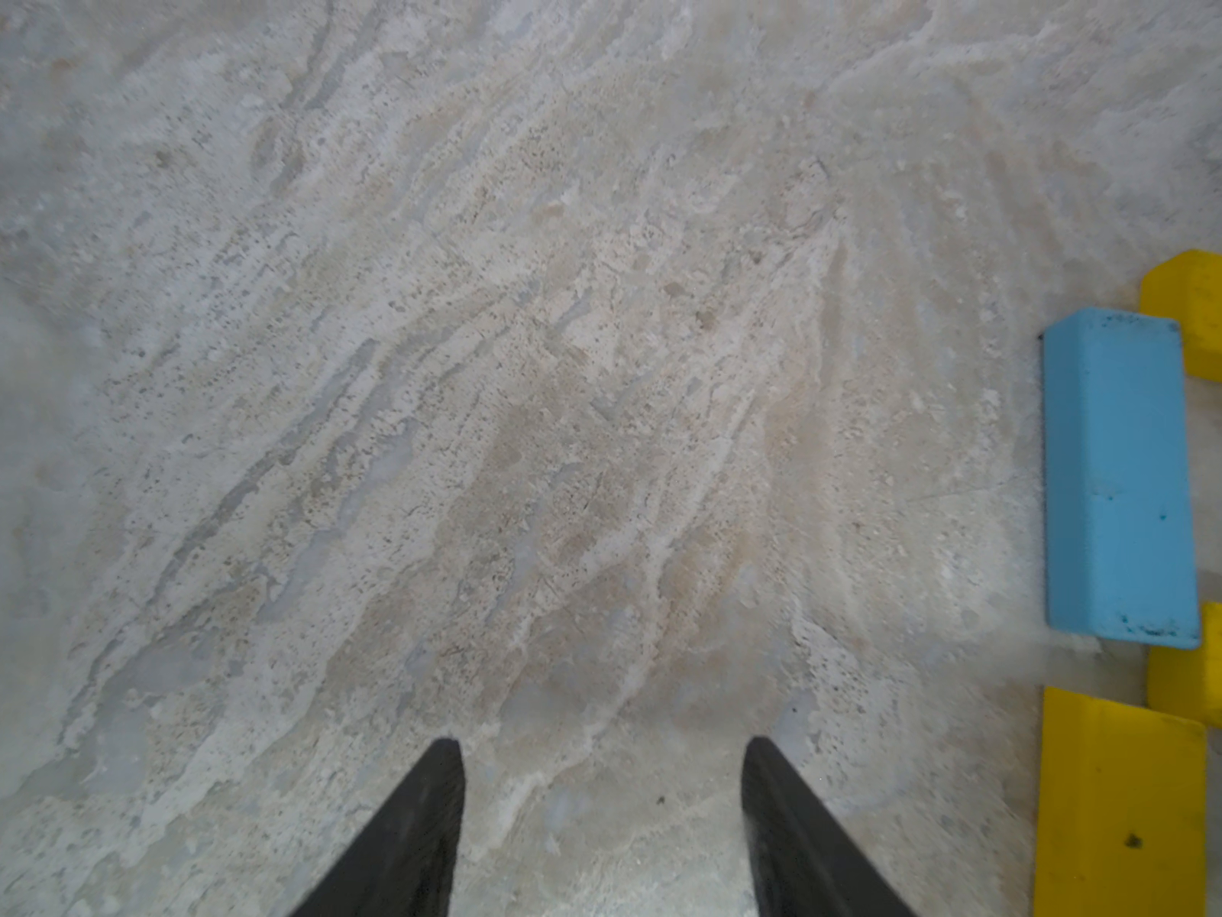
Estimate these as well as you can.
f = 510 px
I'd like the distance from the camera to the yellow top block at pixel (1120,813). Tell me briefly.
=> That's 127 mm.
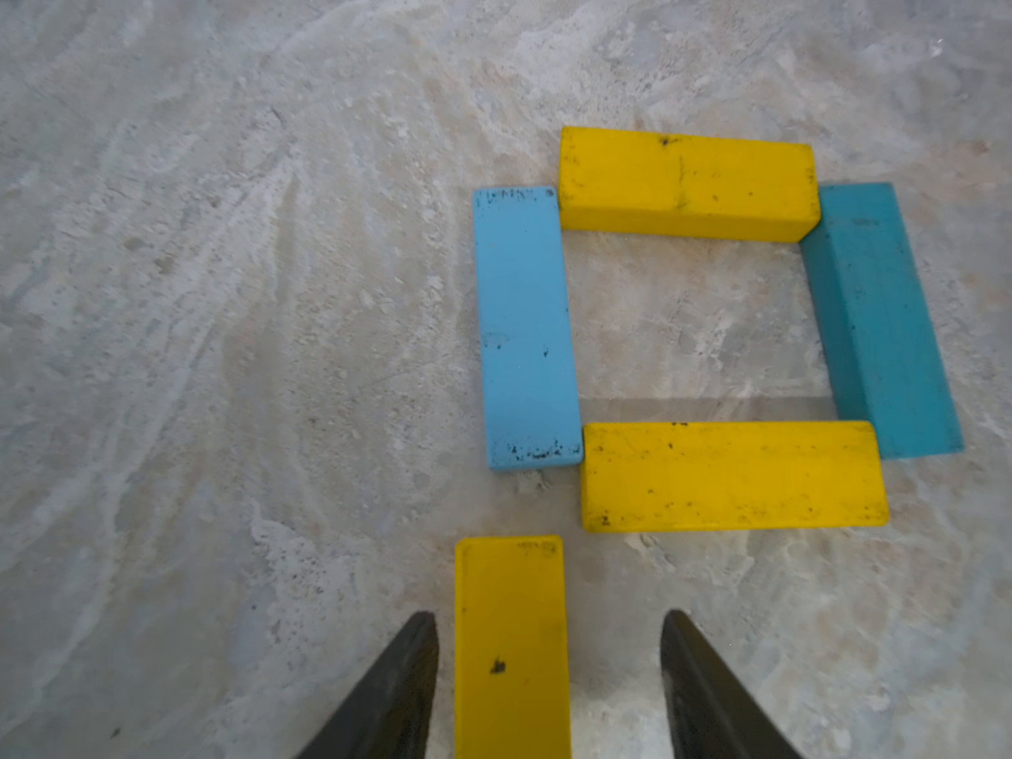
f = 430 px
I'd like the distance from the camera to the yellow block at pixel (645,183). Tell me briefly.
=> That's 145 mm.
